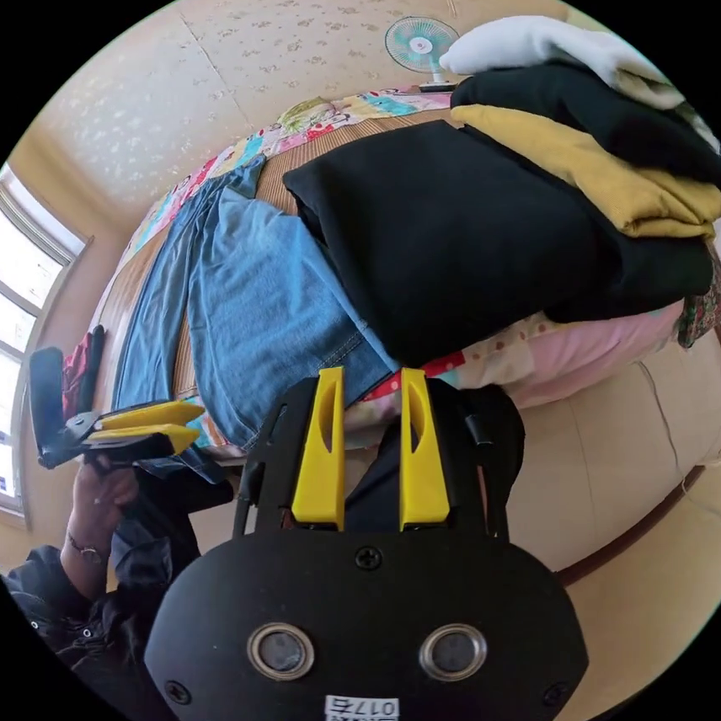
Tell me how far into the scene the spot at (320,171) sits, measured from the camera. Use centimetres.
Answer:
I'd say 22.0 cm.
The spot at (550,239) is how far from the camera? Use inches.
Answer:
Roughly 4.9 in from the viewpoint.
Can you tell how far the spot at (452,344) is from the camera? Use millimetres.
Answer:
Around 186 mm.
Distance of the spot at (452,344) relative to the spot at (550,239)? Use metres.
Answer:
Looks like 0.114 m.
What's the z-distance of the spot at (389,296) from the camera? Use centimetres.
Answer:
Maybe 17.1 cm.
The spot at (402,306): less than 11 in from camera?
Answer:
yes
